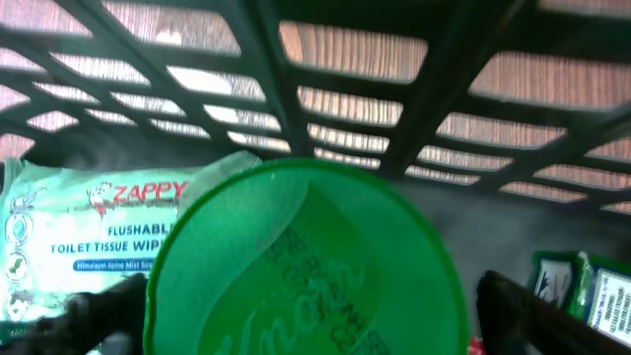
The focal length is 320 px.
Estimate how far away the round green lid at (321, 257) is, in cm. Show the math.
Real size: about 6.2 cm
Edge pixels: (158, 257), (448, 257)
Size in the image = 448 - 158 = 290 px
Depth = focal length * real size / size in the image = 320 * 6.2 / 290 = 6.8 cm
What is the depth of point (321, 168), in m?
0.07
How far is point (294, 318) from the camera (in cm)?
6.5
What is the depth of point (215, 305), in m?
0.07
